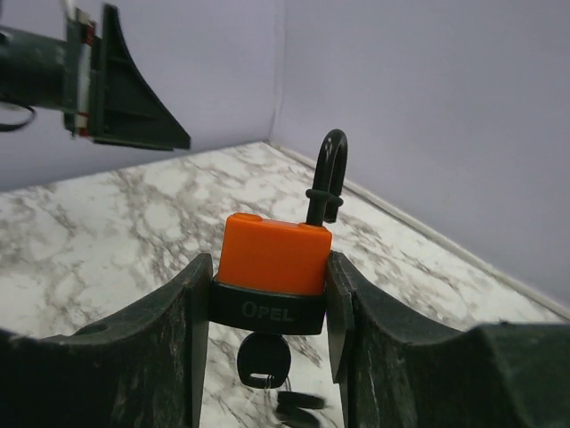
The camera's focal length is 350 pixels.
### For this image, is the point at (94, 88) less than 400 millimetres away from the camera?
Yes.

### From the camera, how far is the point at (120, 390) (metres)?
The depth is 0.058 metres.

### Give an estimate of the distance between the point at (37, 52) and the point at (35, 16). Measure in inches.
Best guess: 15.1 inches.

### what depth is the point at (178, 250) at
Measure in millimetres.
Approximately 507 millimetres.

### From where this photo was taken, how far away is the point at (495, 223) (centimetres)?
It's about 54.9 centimetres away.

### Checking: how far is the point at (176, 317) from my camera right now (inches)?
Estimated at 3.4 inches.

